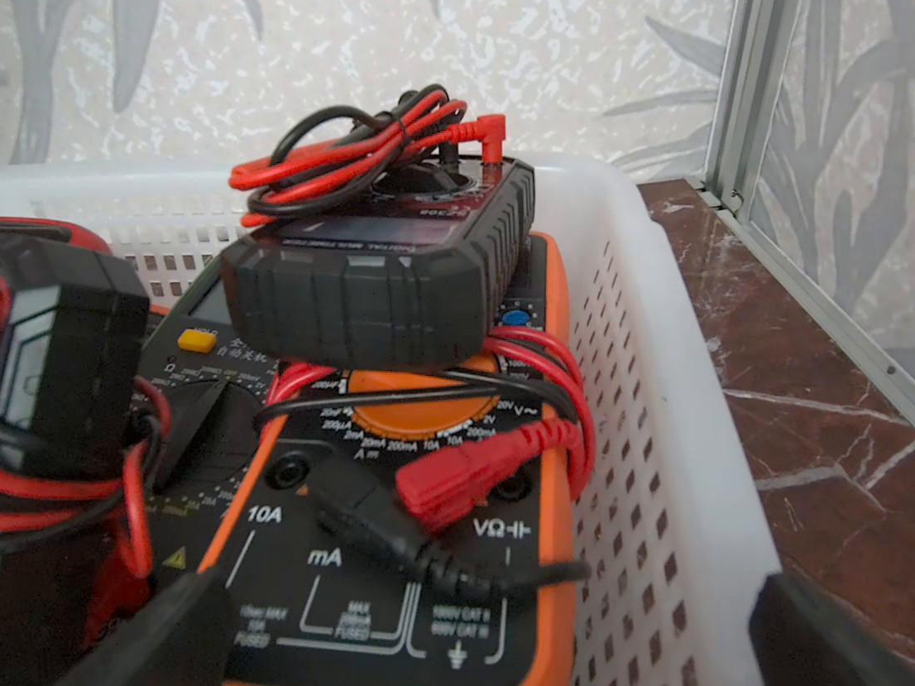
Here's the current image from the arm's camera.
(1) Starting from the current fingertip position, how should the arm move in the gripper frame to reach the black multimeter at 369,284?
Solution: About 2.5 centimeters left, 3.5 centimeters up and 4.1 centimeters forward.
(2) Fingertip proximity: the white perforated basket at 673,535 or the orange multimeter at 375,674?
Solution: The orange multimeter — that one's closer.
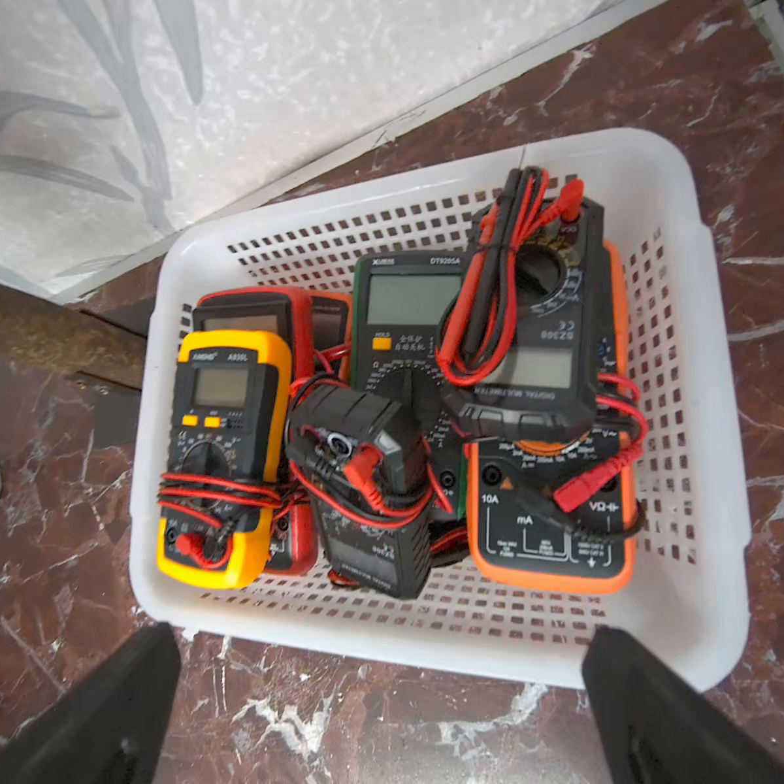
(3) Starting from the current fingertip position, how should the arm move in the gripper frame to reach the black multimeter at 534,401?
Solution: About 6.5 centimeters right, 0.1 centimeters up and 10.5 centimeters forward.
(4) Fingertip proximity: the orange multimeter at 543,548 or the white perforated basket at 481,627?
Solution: The orange multimeter — that one's closer.
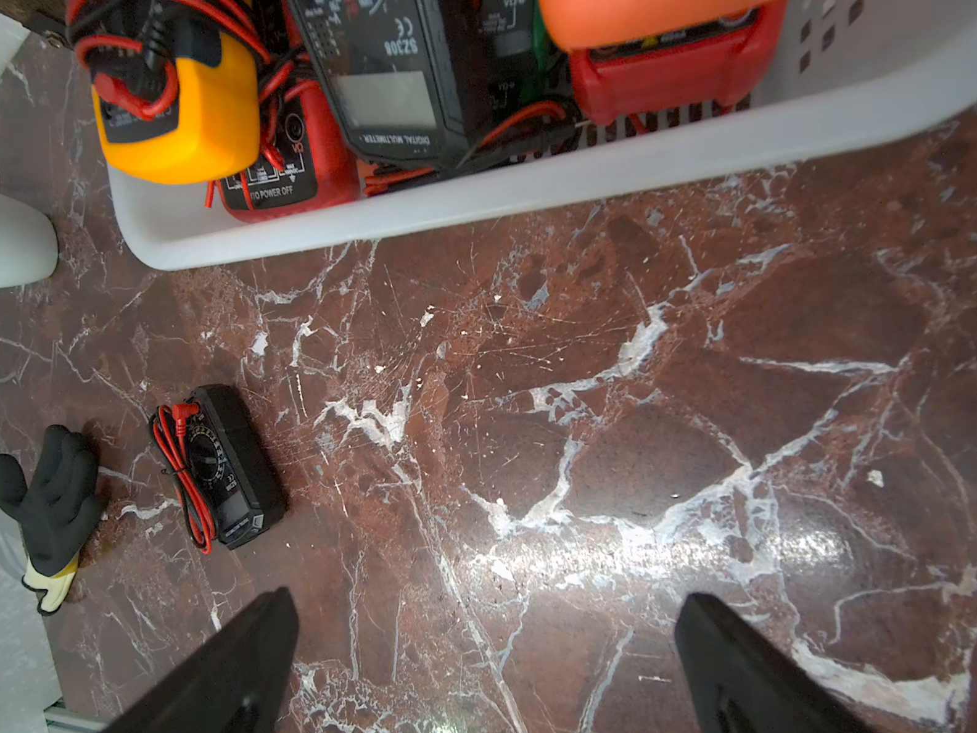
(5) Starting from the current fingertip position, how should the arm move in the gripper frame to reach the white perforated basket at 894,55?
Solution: About 9.8 centimeters right, 10.7 centimeters up and 6.0 centimeters forward.
